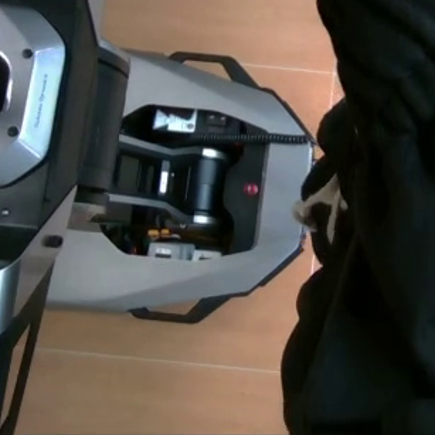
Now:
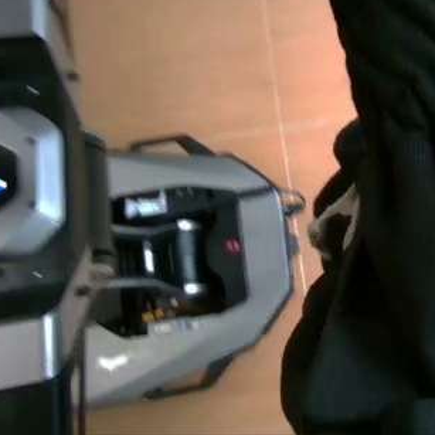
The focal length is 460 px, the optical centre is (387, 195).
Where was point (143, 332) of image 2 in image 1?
[144, 250]
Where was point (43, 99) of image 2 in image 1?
[55, 6]
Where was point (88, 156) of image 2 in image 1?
[99, 78]
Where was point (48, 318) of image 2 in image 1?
[3, 271]
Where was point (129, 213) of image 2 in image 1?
[157, 126]
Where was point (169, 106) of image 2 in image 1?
[224, 21]
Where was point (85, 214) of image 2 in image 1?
[79, 147]
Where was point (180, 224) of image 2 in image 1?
[205, 151]
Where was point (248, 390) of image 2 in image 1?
[235, 329]
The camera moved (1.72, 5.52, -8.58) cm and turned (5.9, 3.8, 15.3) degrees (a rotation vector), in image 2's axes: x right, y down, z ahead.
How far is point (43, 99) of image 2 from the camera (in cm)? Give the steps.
Same point in image 1: (55, 6)
Lens distortion: too large to triangulate
Estimated depth ≈ 44.0 cm
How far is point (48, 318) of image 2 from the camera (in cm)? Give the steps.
Same point in image 1: (3, 271)
Lens distortion: too large to triangulate
Estimated depth ≈ 37.8 cm
